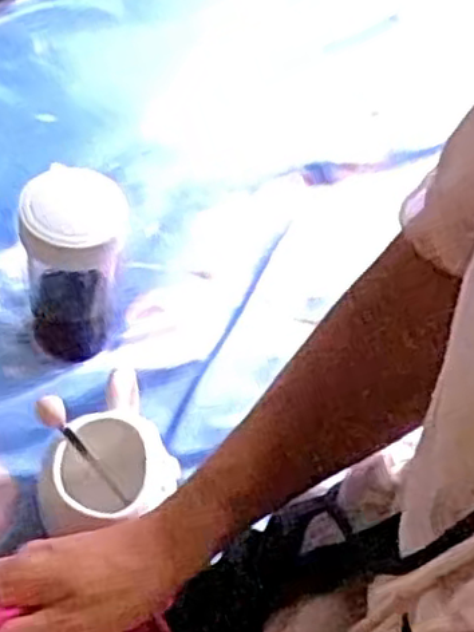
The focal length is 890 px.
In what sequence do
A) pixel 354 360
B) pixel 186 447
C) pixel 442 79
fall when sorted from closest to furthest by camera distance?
1. pixel 354 360
2. pixel 186 447
3. pixel 442 79

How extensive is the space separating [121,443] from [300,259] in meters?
0.243

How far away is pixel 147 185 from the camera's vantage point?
2.625 feet

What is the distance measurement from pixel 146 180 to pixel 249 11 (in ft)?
0.907

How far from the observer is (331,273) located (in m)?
0.764

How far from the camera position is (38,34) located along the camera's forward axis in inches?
35.27

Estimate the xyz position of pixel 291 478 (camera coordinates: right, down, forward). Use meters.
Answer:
(0.028, 0.084, 0.452)

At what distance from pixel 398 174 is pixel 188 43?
0.260m

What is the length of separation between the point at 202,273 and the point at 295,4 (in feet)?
1.227

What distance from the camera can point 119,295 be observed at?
2.377 feet

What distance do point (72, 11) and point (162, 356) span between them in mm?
419

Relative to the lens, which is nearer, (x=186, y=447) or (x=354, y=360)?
(x=354, y=360)

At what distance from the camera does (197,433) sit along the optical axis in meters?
0.658

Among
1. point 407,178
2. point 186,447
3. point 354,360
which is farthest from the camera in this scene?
point 407,178

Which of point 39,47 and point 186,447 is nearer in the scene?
point 186,447

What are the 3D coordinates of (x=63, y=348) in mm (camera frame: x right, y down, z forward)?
(-136, 26, 687)

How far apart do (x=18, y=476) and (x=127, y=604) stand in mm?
214

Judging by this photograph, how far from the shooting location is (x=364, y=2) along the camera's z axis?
3.246 ft

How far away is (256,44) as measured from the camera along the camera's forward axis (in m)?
0.943

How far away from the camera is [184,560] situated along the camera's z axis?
44.0 centimetres

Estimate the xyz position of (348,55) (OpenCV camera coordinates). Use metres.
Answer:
(0.111, -0.259, 0.952)

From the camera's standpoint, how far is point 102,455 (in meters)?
0.620
